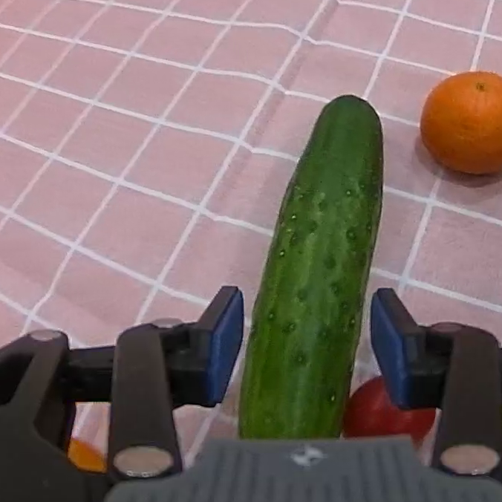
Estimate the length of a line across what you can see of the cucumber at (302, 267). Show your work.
Physical size: about 3.6 cm
Opposite edges: (266, 261), (367, 279)
Size in the image = sqrt((367 - 266)^2 + (279 - 261)^2) = 103 px
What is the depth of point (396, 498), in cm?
4.8
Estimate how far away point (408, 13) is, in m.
0.310
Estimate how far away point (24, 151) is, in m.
0.275
